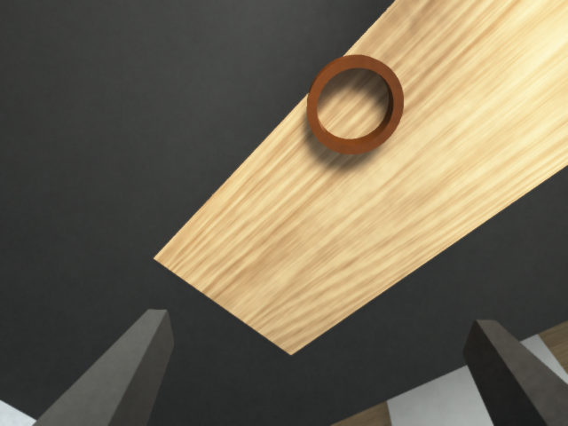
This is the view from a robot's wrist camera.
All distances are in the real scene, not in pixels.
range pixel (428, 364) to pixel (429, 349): 3.4 centimetres.
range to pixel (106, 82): 38.1 centimetres.
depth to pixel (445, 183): 41.0 centimetres.
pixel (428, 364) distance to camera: 55.4 centimetres.
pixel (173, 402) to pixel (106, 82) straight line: 54.5 centimetres.
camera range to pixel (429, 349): 53.9 centimetres.
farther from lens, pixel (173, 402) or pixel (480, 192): Pixel (173, 402).
